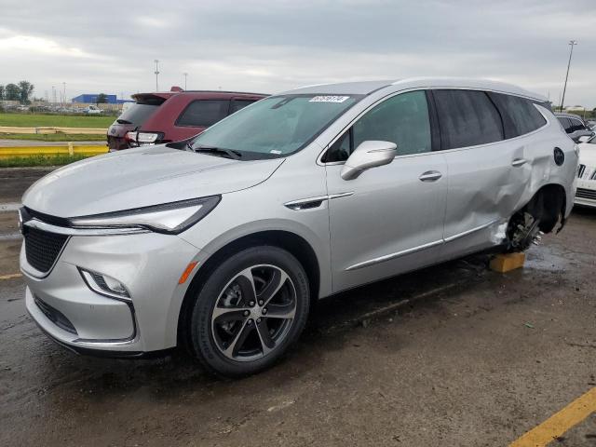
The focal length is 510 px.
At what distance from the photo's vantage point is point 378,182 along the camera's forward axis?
3.34 metres

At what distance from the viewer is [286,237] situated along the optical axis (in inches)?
117

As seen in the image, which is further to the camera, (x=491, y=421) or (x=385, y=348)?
(x=385, y=348)

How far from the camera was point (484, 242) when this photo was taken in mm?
4344

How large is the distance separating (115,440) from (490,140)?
3.52 metres

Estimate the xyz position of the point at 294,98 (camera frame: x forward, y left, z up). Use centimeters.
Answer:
(404, 3, 99)

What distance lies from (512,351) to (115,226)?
8.58ft

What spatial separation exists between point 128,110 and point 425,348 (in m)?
7.36

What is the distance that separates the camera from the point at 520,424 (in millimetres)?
2584

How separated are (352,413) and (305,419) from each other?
0.25 m

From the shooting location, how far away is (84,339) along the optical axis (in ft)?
8.41

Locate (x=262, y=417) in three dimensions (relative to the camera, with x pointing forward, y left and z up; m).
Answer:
(2.63, 0.19, -1.00)

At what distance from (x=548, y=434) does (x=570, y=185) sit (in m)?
3.18

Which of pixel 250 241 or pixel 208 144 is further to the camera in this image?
pixel 208 144

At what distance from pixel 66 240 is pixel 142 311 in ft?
1.72

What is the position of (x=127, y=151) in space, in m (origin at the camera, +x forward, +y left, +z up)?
(3.80, 1.28, 0.54)

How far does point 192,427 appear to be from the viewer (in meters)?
2.55

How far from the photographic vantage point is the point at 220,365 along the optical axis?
2.82m

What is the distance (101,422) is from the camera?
2590mm

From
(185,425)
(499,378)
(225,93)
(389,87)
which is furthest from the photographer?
(225,93)

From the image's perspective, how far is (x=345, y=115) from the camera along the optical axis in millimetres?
3352

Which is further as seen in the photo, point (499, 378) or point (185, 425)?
point (499, 378)

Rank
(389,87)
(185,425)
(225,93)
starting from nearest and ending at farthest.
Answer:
(185,425), (389,87), (225,93)
